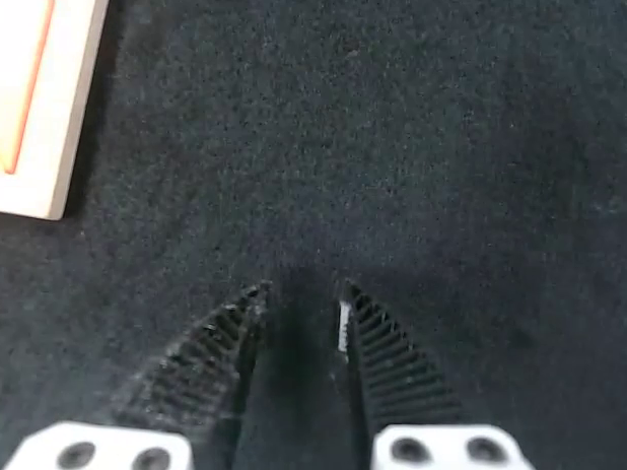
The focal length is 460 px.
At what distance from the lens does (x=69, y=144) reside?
13.0 centimetres

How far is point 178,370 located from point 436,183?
0.319 ft

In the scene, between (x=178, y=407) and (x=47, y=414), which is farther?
(x=47, y=414)

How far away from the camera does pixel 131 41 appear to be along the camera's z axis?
136mm

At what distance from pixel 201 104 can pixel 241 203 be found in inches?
1.28

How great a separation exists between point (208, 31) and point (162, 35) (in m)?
0.014

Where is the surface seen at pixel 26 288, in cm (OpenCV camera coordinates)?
(-8.0, 1.5, 12.9)

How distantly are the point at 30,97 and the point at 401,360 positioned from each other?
0.396ft

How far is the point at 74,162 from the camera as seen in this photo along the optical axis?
0.132m

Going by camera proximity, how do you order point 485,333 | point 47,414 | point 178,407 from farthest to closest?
point 485,333, point 47,414, point 178,407

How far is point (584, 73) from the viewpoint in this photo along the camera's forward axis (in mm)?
158

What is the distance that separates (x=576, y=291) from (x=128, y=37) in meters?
0.163

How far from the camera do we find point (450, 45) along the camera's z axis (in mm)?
151

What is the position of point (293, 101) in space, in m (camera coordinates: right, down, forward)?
(-0.006, -0.042, 0.143)

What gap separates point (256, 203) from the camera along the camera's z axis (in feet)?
0.459

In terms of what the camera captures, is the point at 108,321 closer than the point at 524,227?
Yes

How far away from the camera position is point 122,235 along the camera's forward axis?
0.437 feet

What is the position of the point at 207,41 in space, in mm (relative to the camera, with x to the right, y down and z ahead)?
(-32, -59, 140)

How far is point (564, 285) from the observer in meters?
0.154

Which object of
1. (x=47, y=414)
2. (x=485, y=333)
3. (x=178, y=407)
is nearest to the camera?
(x=178, y=407)

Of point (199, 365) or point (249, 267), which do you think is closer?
point (199, 365)

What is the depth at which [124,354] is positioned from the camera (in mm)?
132

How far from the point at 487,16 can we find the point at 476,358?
0.368ft
